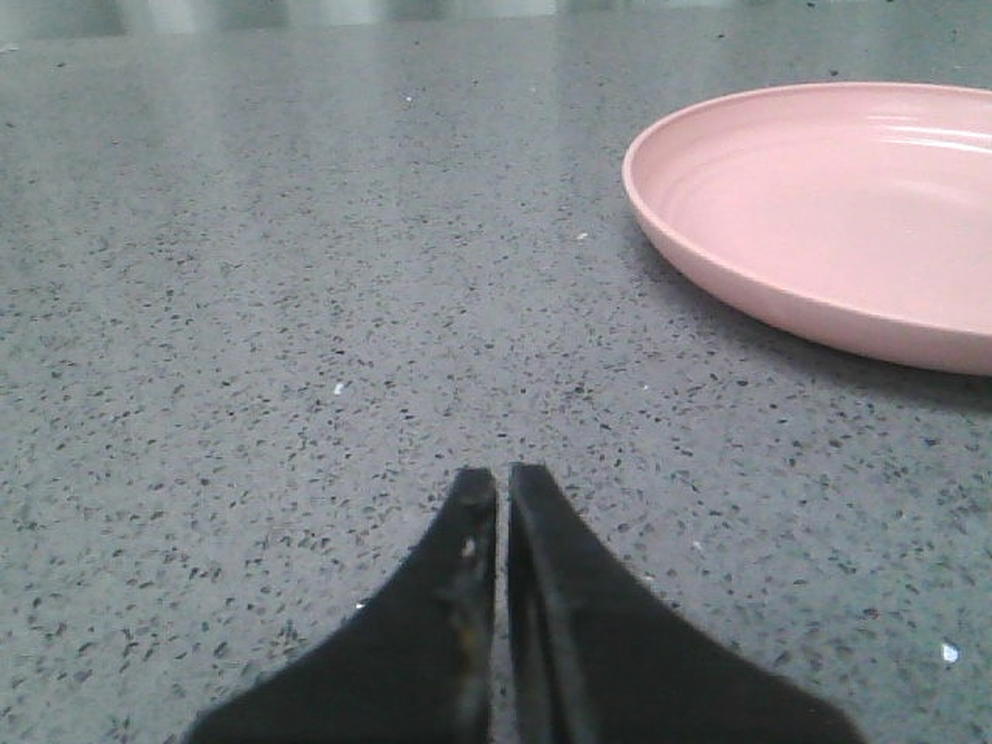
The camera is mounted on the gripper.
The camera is 133 mm above the counter.
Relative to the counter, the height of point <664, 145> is 26 mm.
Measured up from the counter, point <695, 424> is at 0 mm.
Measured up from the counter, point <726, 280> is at 20 mm.
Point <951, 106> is 28 mm above the counter.
